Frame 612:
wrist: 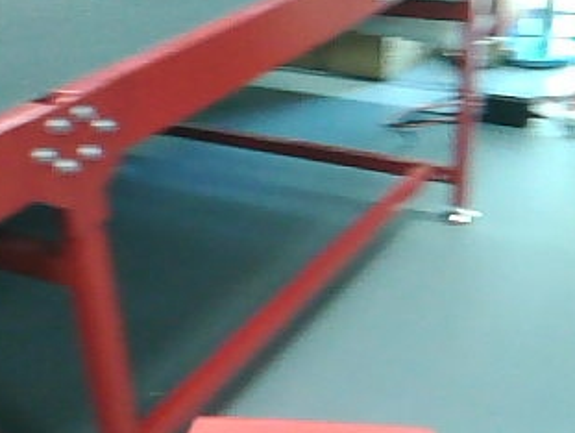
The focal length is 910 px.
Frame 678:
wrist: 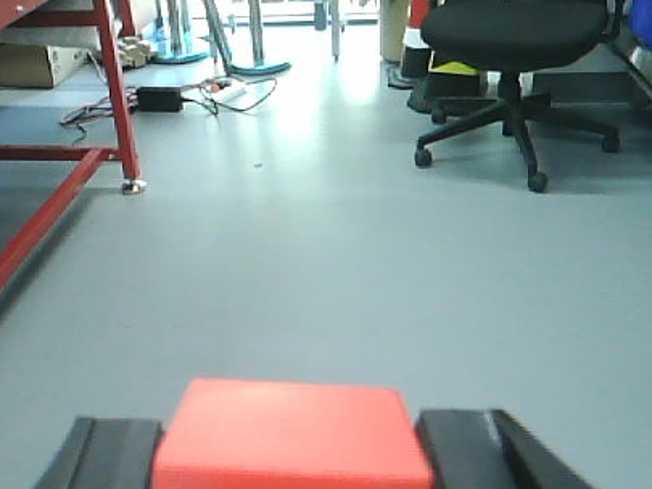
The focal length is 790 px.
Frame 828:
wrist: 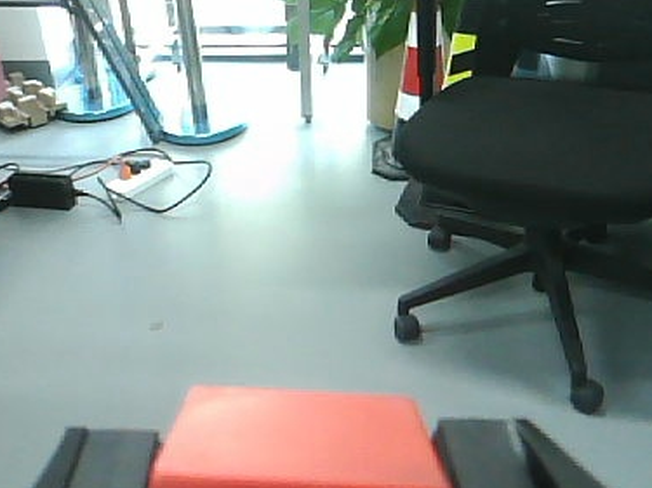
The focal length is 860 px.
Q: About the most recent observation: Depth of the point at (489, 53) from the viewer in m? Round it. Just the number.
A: 1.8
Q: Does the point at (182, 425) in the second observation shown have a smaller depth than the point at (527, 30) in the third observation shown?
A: yes
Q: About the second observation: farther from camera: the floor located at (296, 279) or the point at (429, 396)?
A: floor located at (296, 279)
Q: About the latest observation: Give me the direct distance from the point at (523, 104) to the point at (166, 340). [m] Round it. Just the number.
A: 0.9
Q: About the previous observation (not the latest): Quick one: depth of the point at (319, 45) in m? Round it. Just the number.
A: 3.7
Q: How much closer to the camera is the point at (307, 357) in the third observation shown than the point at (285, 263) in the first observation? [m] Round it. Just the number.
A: 0.5
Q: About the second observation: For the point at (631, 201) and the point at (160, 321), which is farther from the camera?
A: point at (631, 201)
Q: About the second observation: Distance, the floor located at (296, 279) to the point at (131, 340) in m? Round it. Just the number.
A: 0.4
